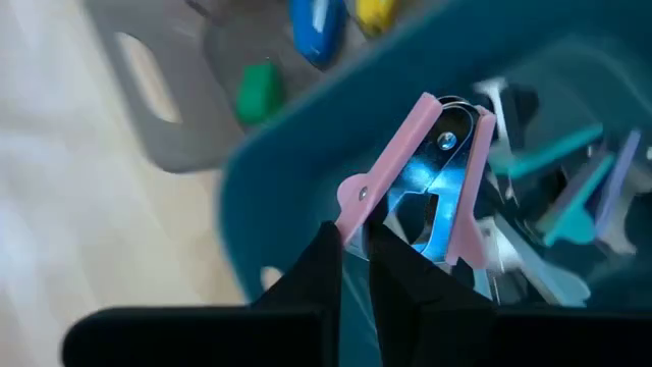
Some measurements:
[request] For this image, determine the depth of the pink staple remover at (423, 178). In m, please. Leave out the unit.
[reply] 0.102
[request] depth from camera for point (618, 50)
In m, please. Leave out the unit.
[reply] 0.148
[request] Please report the distance between the lens and point (262, 99). In m, please. Leave out the unit.
[reply] 0.198
[request] At what distance from the camera does point (520, 102) appear in m? Leave out the unit.
[reply] 0.154
[request] How far would I have to move to get from point (250, 231) to the pink staple remover at (423, 178) in a straight line in m? Leave out the unit.
[reply] 0.081
[request] Which sits closer to the camera, point (250, 231) or point (236, 300), in this frame?
[reply] point (250, 231)
